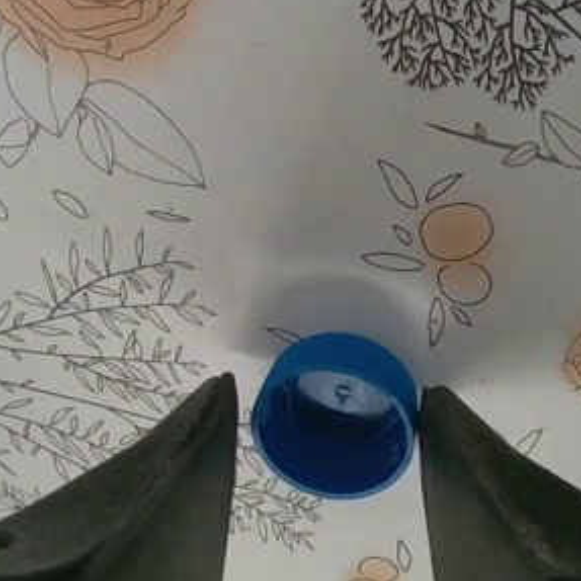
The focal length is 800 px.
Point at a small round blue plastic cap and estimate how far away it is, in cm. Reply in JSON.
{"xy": [335, 418], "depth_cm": 16.2}
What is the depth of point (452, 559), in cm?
10.0
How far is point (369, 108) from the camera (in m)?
0.132
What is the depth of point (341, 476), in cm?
15.6
